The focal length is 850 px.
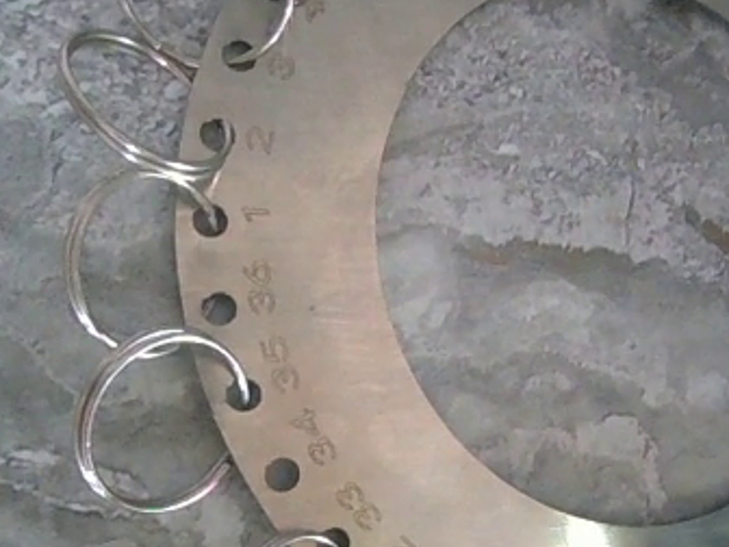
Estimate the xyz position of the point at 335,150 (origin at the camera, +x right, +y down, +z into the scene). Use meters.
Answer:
(-0.004, -0.017, 0.122)

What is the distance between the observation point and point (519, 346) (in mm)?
125

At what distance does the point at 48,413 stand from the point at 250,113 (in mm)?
47

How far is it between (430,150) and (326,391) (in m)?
0.038

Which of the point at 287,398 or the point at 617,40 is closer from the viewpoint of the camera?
the point at 287,398

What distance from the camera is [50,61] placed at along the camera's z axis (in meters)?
0.113

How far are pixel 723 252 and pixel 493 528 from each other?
0.061m

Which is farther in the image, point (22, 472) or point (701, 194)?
point (701, 194)

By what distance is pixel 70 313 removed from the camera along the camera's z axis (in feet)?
0.354

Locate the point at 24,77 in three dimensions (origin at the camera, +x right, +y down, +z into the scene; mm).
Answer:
(-42, -24, 111)

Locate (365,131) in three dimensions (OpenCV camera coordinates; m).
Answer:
(0.000, -0.020, 0.123)

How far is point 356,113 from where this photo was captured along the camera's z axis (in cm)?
12.3

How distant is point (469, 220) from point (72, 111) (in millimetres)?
56

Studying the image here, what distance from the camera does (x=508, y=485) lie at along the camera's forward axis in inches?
4.73

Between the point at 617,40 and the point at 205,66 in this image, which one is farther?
the point at 617,40

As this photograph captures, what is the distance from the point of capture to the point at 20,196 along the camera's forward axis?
109 mm

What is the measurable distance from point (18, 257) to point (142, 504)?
34mm

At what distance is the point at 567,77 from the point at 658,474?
0.209 feet

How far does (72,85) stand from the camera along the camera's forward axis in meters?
0.112

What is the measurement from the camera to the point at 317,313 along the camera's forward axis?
11.7 centimetres

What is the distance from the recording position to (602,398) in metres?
0.128
